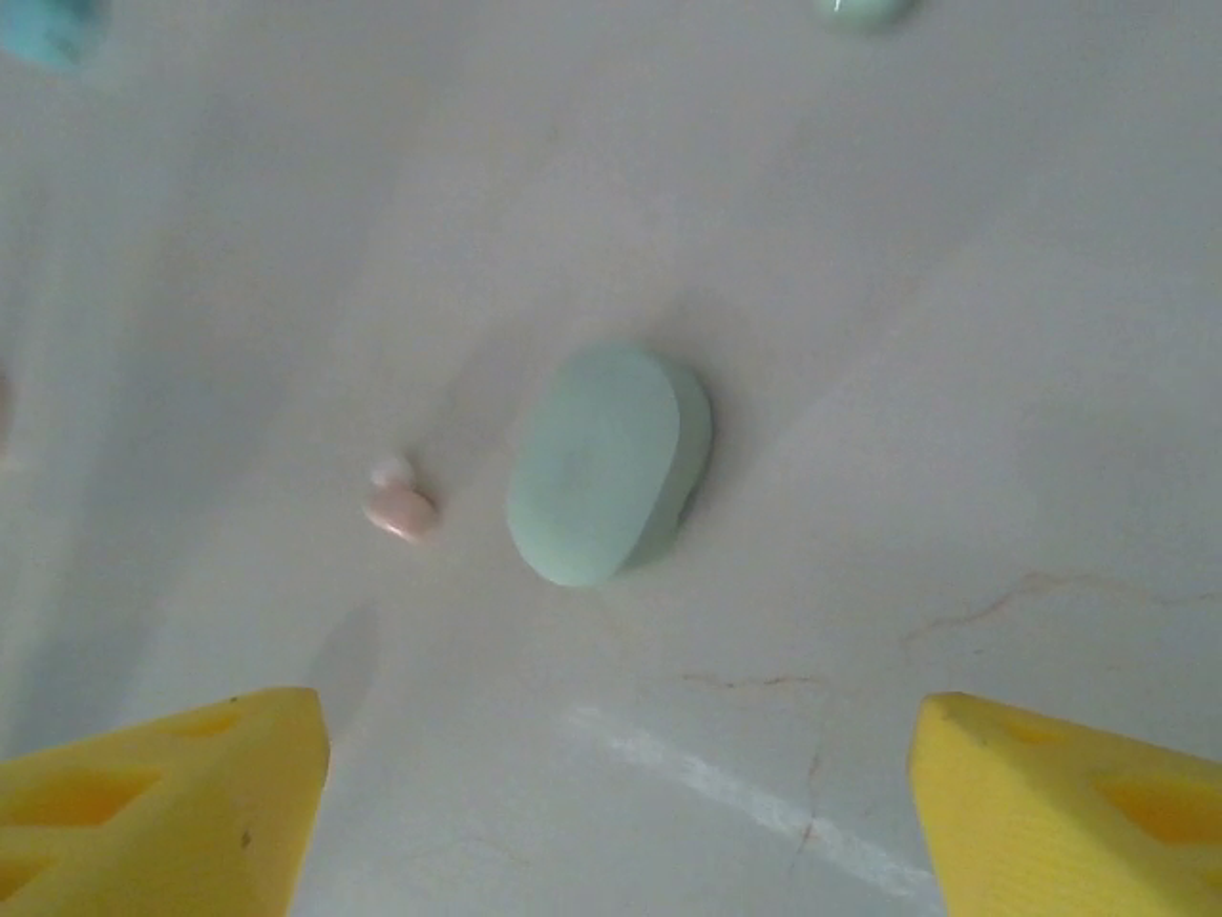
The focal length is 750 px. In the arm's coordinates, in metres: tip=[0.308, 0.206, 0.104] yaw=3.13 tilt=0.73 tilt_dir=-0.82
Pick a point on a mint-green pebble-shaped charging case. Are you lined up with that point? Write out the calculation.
Mint-green pebble-shaped charging case: at (613, 457)
Going straight down, the gripper lands at: (819, 622)
Error right in the picture ≈ -0.043 m
Error up in the picture ≈ 0.036 m
Picture right, in the arm's axes = (cos(yaw), sin(yaw)) = (cos(3.13), sin(3.13)) = (-1.000, 0.012)
Picture up, in the arm's axes = (-sin(yaw), cos(yaw)) = (-0.012, -1.000)
Move = error right * picture right + error up * picture up = -0.043 * (-1.000, 0.012) + 0.036 * (-0.012, -1.000) = (0.043, -0.037) m
Target = tip + move = (0.308, 0.206) + (0.043, -0.037) = (0.351, 0.169) m
Distance to move = sqrt(0.043^2 + (-0.037)^2) = 0.057 m
Lined up (within 0.02 m)? 0.057 >= 0.02, so no
